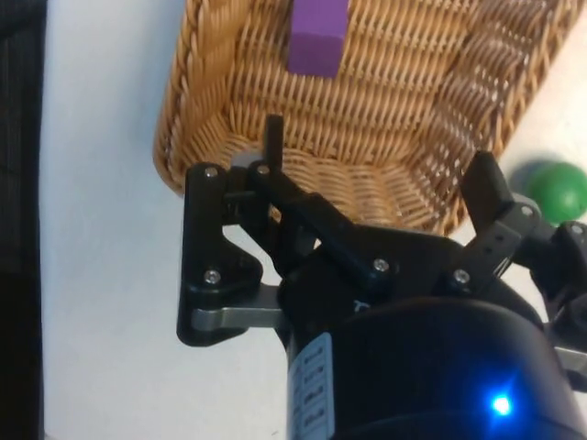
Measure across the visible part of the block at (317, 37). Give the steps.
Actual size ≈ 3.0 cm
Edges: (288, 35), (344, 39)
Apparent size = √((344 - 288)² + (39 - 35)²) = 56 px
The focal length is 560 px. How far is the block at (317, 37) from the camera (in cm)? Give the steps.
Distance = focal length × actual size / apparent size = 560 × 3.0 / 56 = 30.0 cm
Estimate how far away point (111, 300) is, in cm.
46.7
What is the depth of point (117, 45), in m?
0.35
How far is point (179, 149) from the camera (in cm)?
32.2
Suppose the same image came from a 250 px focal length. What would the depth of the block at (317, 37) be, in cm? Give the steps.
Distance = focal length × actual size / apparent size = 250 × 3.0 / 56 = 13.4 cm
